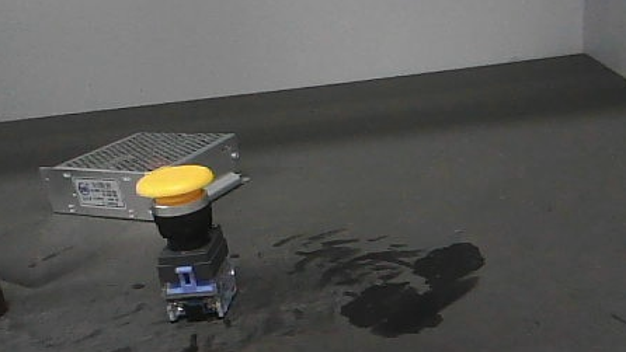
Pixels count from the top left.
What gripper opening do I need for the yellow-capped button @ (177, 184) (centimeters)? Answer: Around 3.4 cm, I'd say.
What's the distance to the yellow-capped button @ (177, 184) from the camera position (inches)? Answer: Close to 13.4 in.
